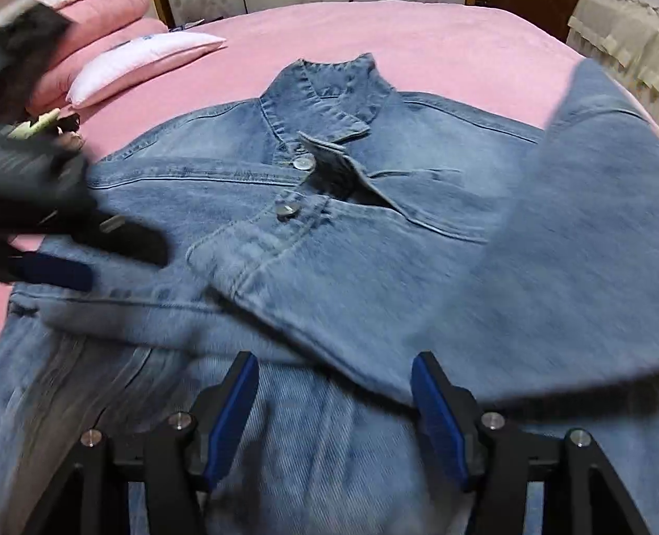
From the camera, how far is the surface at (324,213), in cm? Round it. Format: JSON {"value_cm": 19}
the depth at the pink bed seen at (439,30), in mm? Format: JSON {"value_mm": 537}
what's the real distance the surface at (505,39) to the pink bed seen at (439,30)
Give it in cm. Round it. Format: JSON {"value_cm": 15}
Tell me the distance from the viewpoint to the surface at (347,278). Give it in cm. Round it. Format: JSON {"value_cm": 16}
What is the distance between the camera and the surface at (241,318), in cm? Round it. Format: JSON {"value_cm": 16}
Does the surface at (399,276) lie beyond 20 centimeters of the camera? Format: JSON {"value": false}
